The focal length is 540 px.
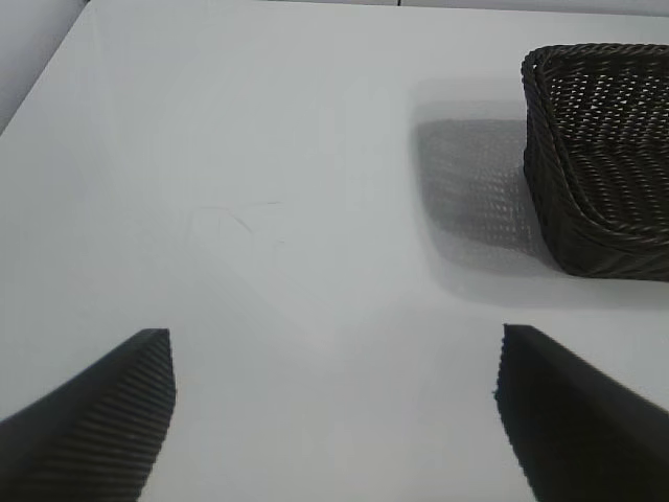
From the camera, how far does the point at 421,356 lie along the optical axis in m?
0.378

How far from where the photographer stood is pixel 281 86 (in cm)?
55.9

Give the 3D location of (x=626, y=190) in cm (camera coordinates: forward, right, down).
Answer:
(47.0, 24.7, -4.1)

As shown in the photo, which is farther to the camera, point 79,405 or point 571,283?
point 571,283

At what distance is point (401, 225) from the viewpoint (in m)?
0.450

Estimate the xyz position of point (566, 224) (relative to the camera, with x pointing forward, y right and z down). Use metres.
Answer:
(0.382, 0.159, -0.010)

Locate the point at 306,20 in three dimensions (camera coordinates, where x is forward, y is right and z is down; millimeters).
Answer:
(634, -40, -255)

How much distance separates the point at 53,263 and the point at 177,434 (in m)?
0.172

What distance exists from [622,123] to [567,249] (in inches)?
6.45

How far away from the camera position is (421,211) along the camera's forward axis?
1.510 ft

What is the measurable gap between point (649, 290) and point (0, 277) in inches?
19.21

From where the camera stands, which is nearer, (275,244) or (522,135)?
(275,244)

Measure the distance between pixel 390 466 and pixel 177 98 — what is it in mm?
399

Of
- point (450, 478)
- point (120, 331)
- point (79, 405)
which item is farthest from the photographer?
point (120, 331)

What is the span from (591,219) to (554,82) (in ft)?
0.506

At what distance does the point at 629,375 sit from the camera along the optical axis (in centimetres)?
37.2

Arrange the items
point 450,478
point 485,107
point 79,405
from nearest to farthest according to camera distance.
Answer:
point 79,405 → point 450,478 → point 485,107

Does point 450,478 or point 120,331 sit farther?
point 120,331

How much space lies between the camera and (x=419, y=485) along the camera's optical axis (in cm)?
32.6

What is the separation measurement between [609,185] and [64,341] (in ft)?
1.477

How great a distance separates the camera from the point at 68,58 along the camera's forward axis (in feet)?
1.891

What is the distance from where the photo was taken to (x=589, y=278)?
42.1cm

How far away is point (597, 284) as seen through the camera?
41.8 cm
